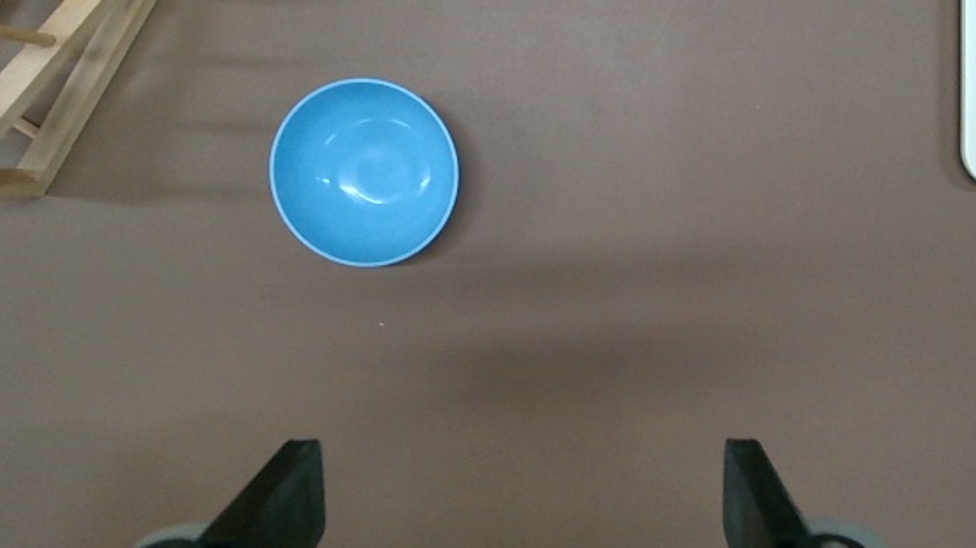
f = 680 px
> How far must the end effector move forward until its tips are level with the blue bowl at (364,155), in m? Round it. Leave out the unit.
0.36
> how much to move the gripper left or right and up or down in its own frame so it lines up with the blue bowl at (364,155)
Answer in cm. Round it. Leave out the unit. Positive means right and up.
[-15, 6]
